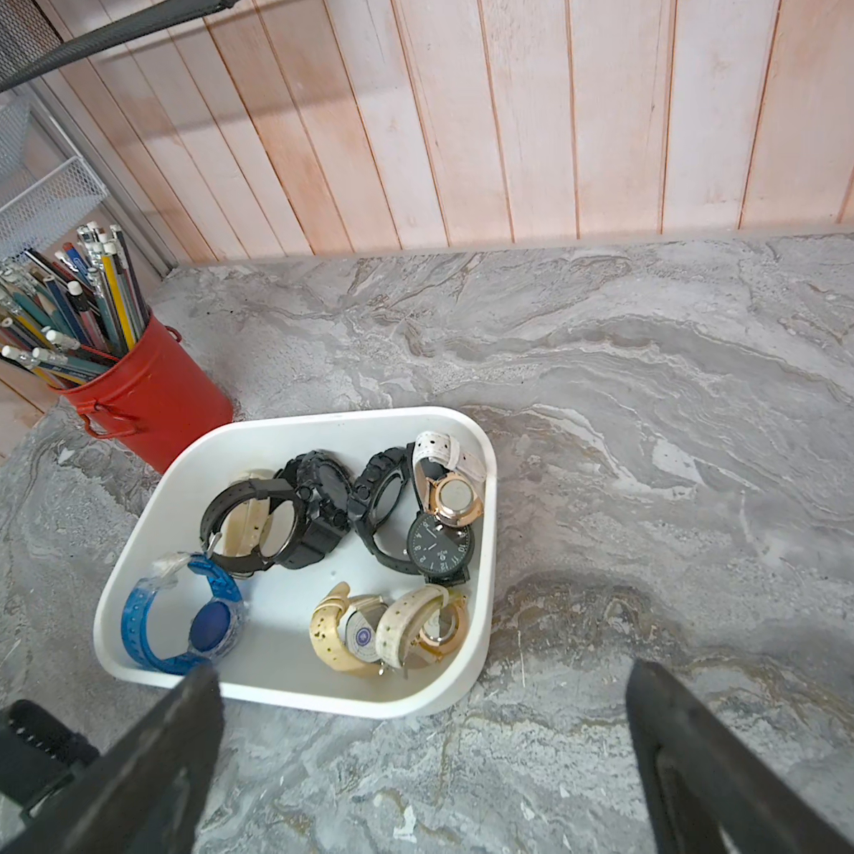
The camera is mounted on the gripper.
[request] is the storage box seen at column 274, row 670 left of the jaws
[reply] yes
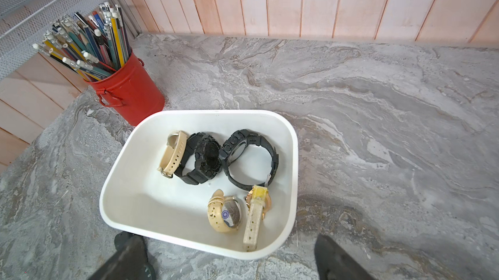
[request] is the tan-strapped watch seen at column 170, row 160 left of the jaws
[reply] yes
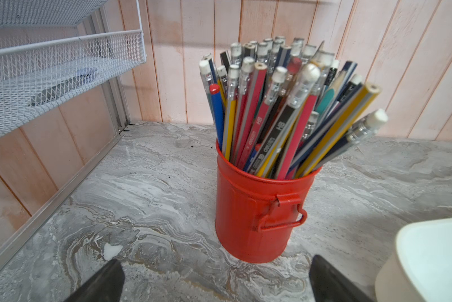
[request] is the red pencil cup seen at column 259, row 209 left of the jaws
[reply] no
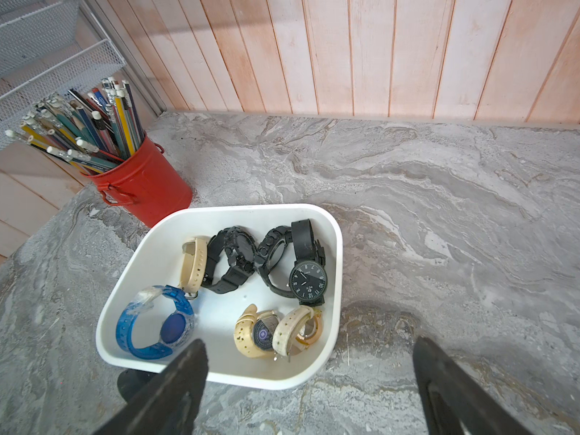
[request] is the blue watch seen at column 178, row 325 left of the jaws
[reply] yes
